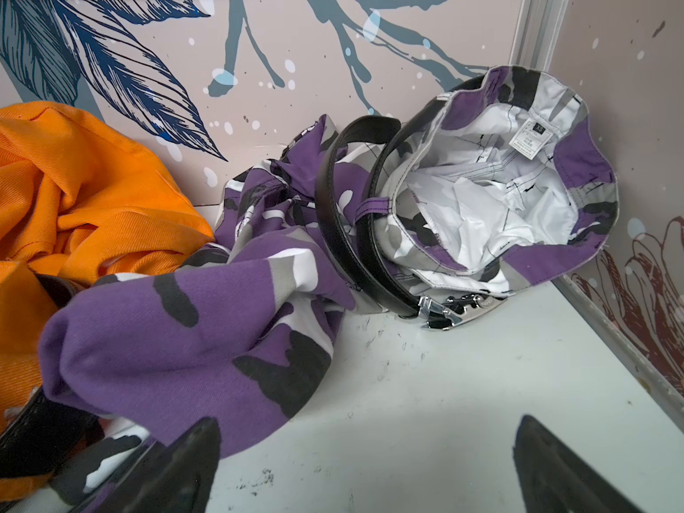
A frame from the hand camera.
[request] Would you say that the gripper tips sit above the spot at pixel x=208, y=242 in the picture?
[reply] Nope
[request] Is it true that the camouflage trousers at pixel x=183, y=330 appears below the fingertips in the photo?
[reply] Nope
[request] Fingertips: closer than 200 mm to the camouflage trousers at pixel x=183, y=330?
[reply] Yep
